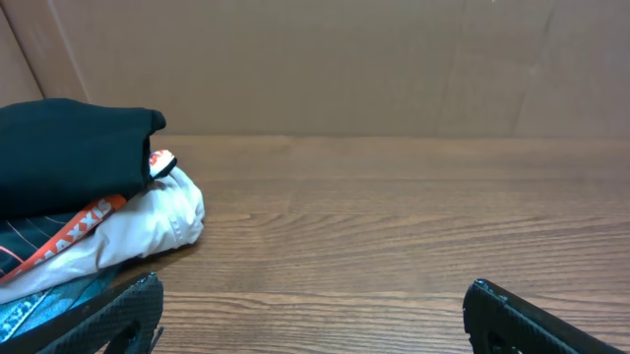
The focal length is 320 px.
Counting only the direction the gripper points, the dark fabric seen at column 75, row 150 is ahead of the jaw tips by 152 millimetres.
To line the gripper up with the dark fabric seen at column 75, row 150, it needs to move 181 millimetres to the left.
